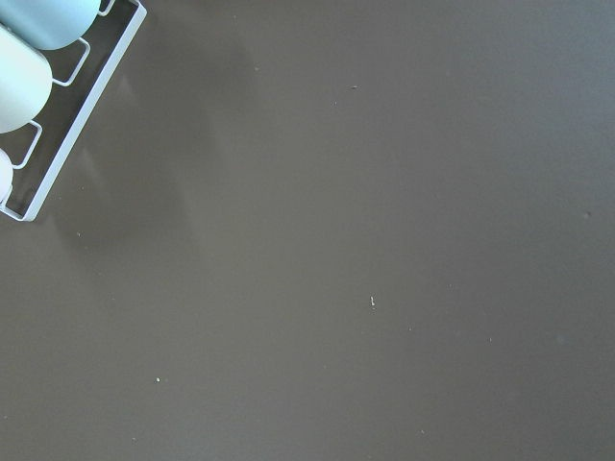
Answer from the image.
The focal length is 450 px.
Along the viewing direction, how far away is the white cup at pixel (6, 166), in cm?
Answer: 34.1
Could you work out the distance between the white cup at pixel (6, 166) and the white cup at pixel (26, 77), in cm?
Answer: 7.4
